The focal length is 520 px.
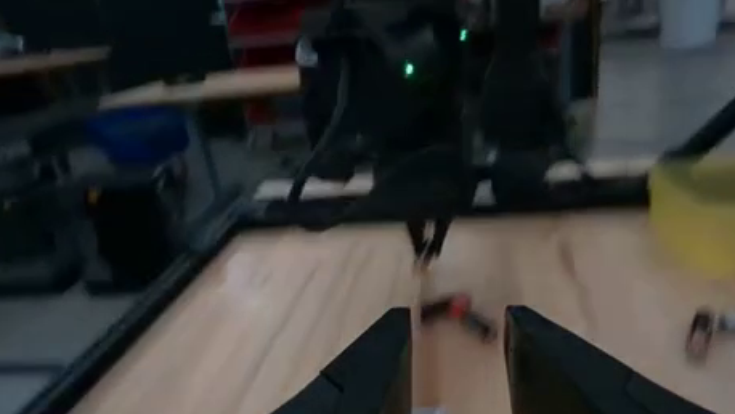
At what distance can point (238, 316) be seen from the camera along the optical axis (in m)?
0.49

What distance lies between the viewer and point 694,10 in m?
4.57

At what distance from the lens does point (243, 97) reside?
2.98 m

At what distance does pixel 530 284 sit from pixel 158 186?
7.140ft

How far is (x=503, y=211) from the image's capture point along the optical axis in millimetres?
621

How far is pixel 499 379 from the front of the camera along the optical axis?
1.152 ft

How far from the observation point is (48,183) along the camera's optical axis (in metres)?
2.59

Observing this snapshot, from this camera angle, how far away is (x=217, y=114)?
3.99 meters

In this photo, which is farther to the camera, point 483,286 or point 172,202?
point 172,202

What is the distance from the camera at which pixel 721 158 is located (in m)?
0.52

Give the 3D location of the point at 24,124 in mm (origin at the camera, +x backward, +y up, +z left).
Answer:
(-3382, 500, 2092)

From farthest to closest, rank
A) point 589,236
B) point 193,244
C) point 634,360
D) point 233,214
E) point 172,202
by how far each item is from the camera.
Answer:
point 172,202 → point 233,214 → point 193,244 → point 589,236 → point 634,360

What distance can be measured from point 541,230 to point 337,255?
0.23 metres

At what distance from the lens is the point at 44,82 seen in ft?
12.37

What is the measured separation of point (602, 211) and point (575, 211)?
0.102 ft

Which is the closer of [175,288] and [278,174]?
[175,288]

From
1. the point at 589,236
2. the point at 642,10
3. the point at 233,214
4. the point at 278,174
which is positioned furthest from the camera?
the point at 642,10

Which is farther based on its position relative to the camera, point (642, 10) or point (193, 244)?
point (642, 10)

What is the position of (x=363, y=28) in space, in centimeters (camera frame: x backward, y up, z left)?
(-32.0, 10.7, 0.2)

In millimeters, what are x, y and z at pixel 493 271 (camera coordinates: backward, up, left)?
(-493, -63, -122)

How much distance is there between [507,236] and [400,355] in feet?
1.66

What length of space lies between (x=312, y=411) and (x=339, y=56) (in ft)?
0.96

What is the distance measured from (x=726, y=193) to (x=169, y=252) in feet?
7.55
